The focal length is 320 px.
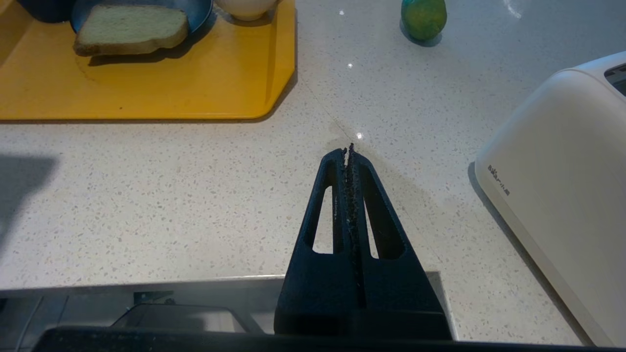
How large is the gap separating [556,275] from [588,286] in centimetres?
2.9

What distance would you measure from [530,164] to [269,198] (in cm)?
25.1

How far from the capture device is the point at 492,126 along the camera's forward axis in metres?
0.416

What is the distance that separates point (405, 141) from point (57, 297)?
40.1 cm

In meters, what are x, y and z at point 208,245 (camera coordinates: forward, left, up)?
(0.316, 0.106, -0.069)

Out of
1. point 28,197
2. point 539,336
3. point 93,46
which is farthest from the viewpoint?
point 93,46

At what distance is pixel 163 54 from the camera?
446 millimetres

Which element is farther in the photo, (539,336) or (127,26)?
(127,26)

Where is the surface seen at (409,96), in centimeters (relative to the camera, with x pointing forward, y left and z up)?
(43.5, -13.0, 11.1)

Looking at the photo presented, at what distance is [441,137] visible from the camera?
0.401m

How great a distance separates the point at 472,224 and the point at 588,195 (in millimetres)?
119

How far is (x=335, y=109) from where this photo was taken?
1.357ft

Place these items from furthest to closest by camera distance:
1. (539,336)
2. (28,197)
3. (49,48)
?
(49,48) → (28,197) → (539,336)

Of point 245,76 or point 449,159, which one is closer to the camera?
point 449,159

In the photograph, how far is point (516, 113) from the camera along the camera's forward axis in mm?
278

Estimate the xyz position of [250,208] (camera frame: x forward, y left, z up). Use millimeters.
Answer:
(337, 68, -34)

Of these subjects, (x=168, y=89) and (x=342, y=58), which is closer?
(x=168, y=89)

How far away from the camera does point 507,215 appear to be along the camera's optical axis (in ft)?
1.045

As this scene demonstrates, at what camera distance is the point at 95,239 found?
1.024ft

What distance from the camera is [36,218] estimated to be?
319mm

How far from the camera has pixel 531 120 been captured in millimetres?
261

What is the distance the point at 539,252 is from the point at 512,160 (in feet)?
0.305

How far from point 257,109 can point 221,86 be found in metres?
0.066
